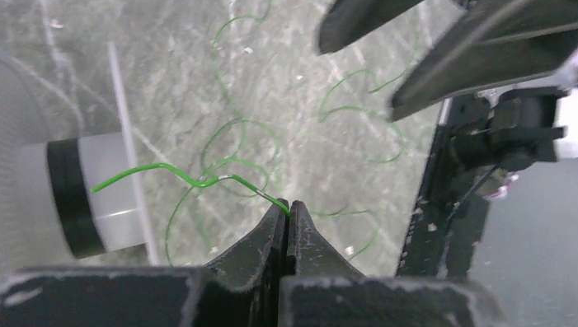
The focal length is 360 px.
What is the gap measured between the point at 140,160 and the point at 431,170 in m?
0.367

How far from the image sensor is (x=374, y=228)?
44.3cm

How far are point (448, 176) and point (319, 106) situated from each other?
0.687 feet

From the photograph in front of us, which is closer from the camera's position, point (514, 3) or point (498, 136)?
point (514, 3)

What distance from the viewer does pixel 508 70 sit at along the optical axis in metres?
0.134

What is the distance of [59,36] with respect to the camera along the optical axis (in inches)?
13.72

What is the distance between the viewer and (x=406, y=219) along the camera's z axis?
462 millimetres

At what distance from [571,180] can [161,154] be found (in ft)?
2.189

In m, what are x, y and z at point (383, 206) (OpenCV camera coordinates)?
(0.122, 0.055, 0.452)

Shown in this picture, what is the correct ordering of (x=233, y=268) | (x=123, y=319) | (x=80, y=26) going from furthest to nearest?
(x=80, y=26) > (x=233, y=268) > (x=123, y=319)

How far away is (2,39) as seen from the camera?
0.332 meters

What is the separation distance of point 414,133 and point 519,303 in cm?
30.5

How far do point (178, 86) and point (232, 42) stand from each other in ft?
0.273

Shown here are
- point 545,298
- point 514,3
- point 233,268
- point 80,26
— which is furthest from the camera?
point 545,298

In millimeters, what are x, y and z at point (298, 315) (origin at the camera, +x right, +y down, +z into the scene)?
(1, 14, 32)

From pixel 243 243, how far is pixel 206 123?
306mm

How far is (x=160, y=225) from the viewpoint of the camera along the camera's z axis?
1.171ft

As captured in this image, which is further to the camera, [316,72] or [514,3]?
[316,72]

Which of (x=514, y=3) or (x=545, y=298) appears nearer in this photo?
(x=514, y=3)

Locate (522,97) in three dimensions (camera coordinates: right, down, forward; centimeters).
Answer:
(26.5, -7.5, 38.9)

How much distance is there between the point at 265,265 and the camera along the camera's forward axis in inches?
3.20

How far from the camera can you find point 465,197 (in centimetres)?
48.5

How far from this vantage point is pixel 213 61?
399 mm
